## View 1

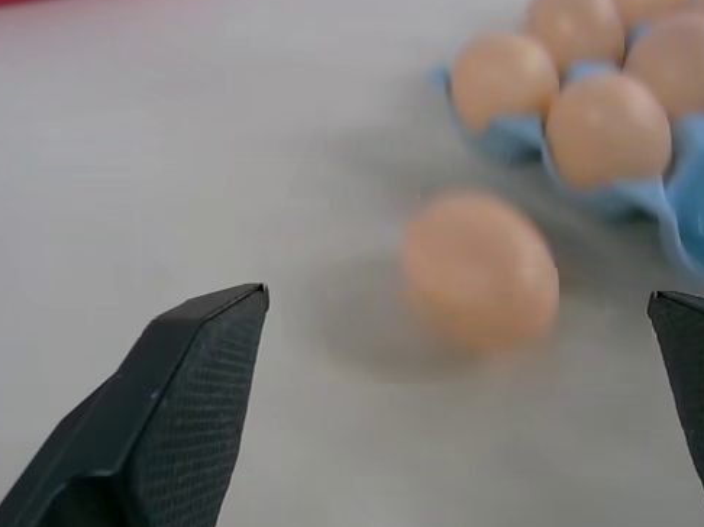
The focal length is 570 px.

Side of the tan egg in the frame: right.
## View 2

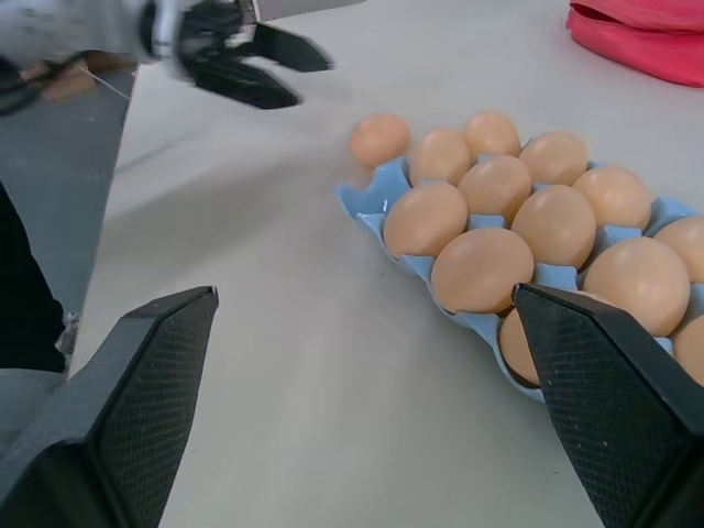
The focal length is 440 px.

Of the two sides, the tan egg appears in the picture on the right.
